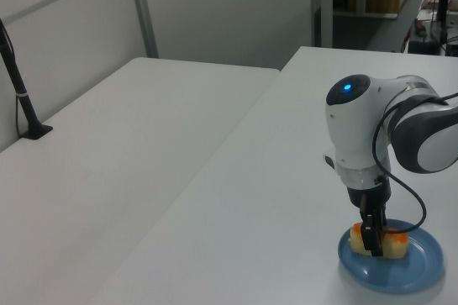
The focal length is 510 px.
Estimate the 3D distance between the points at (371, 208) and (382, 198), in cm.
2.7
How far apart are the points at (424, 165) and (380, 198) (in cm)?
16.4
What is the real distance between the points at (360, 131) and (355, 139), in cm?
1.6
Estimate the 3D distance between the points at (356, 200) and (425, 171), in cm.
17.3
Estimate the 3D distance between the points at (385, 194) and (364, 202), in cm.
3.8
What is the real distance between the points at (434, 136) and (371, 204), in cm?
21.3
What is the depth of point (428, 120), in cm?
70.1
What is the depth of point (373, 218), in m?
0.898
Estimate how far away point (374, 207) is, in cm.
88.5
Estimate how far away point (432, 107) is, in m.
0.724
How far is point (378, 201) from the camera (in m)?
0.878
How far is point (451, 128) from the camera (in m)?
0.700
